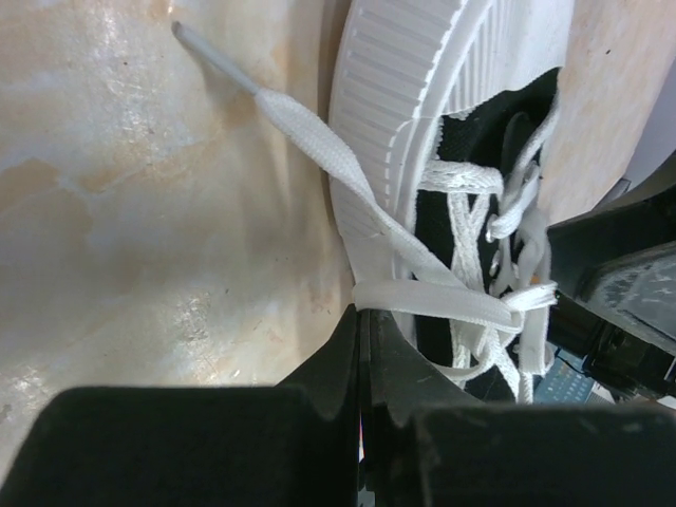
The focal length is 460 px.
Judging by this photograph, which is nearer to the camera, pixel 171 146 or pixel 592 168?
pixel 171 146

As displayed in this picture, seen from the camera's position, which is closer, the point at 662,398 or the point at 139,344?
the point at 139,344

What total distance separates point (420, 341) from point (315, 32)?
103 millimetres

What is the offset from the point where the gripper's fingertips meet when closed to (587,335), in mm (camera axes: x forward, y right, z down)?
(320, 257, 68)

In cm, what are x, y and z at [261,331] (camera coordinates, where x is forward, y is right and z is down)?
(15.7, -2.6, 2.6)

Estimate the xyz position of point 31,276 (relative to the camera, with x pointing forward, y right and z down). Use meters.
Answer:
(0.093, -0.060, 0.004)

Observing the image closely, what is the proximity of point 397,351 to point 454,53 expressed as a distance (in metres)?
0.068

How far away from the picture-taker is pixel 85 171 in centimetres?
9.1

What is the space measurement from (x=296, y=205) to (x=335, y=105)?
0.114 feet

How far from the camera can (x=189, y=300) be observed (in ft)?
0.415

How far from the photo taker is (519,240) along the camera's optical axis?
15.3 centimetres

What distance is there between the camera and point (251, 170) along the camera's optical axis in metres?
0.122

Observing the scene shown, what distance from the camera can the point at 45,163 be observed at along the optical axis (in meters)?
0.086

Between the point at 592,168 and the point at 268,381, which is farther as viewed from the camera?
the point at 592,168

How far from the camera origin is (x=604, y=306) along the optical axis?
0.466 feet

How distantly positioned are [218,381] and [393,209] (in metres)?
0.082

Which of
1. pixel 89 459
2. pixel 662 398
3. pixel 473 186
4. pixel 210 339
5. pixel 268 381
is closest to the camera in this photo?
pixel 89 459

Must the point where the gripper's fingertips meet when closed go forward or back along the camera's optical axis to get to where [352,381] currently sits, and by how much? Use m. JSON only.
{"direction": "back", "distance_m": 0.066}

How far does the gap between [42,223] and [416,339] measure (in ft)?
0.373

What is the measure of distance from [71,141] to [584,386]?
3.149 feet

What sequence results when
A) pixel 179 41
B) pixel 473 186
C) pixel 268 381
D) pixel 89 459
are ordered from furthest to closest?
pixel 268 381 → pixel 473 186 → pixel 179 41 → pixel 89 459

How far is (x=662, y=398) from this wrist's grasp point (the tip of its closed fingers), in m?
0.427

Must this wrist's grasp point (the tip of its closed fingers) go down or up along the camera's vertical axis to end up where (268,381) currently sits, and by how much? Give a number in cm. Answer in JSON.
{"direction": "down", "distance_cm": 2.9}

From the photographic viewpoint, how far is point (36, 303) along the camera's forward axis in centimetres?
9.6

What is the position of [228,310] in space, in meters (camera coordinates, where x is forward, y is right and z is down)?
(0.140, -0.033, 0.017)

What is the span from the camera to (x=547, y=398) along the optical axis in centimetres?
81.4

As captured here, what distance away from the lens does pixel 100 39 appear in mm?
83
